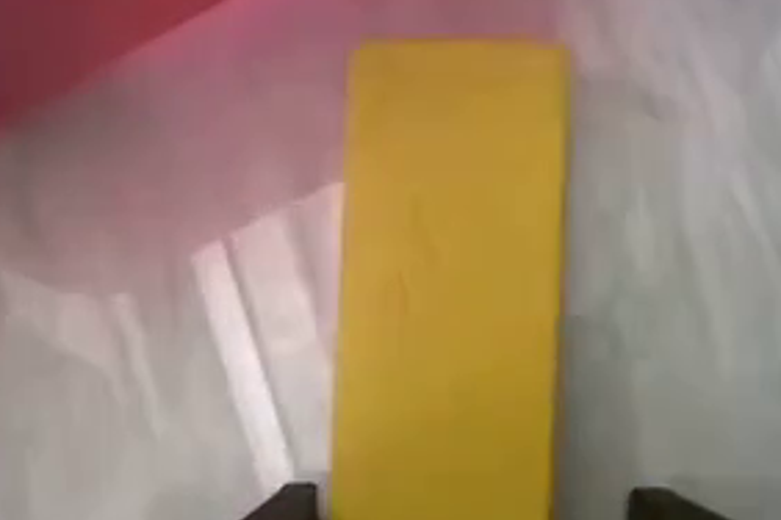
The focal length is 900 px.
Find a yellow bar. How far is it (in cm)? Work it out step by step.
Location: (444, 372)
Endpoints: (336, 372), (557, 382)
Apparent size = sqrt((557 - 336)^2 + (382 - 372)^2) = 221 px
Actual size ≈ 2.5 cm
Depth = focal length * actual size / apparent size = 900 * 2.5 / 221 = 10.2 cm
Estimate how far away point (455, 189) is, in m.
0.103
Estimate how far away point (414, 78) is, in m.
0.103
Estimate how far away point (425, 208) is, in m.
0.103
